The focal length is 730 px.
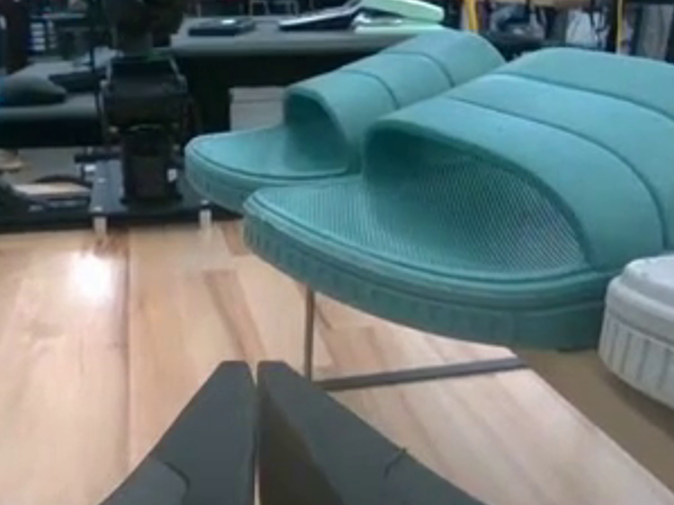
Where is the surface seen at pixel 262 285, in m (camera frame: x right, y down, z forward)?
(-0.063, 0.027, 0.606)

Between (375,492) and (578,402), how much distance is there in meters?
0.14

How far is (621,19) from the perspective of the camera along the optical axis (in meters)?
4.67

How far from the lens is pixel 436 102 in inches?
10.10

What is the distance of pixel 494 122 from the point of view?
0.762ft

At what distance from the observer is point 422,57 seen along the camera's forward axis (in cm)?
31.5

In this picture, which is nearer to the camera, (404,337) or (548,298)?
(548,298)

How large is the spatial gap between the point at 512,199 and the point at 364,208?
46 mm

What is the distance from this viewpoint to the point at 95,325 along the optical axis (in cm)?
52.3

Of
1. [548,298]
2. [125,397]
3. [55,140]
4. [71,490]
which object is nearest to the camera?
[548,298]

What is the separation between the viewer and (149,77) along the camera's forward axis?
685mm

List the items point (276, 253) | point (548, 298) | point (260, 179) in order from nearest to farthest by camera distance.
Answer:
point (548, 298) → point (276, 253) → point (260, 179)

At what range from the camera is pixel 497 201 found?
0.739 ft

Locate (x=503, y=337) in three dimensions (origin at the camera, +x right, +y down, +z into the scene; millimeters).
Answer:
(42, 22, 200)

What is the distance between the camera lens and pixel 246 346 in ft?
1.66

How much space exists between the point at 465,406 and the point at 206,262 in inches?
11.19

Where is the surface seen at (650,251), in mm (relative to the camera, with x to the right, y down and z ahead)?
(79, 0, 206)

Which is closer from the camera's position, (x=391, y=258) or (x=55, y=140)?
(x=391, y=258)

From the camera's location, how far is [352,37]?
1.04m

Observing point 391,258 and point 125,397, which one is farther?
point 125,397

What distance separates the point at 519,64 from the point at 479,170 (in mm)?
59

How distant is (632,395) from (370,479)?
13.6cm

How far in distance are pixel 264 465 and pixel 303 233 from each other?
133 millimetres
